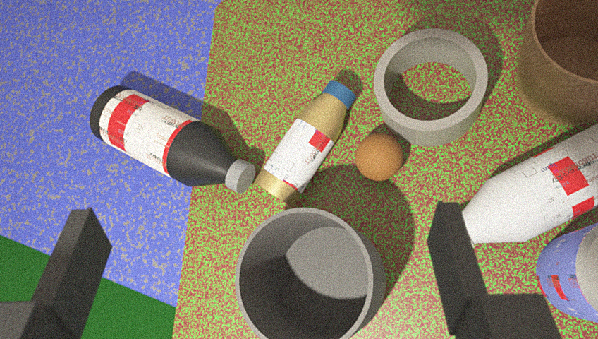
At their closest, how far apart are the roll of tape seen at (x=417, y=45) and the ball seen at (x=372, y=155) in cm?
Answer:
approximately 0.8 cm
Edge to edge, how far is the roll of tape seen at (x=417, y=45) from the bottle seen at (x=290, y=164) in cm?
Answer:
approximately 2.0 cm
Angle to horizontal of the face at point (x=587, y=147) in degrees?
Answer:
approximately 27°
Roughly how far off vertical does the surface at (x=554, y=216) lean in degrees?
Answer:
approximately 40°
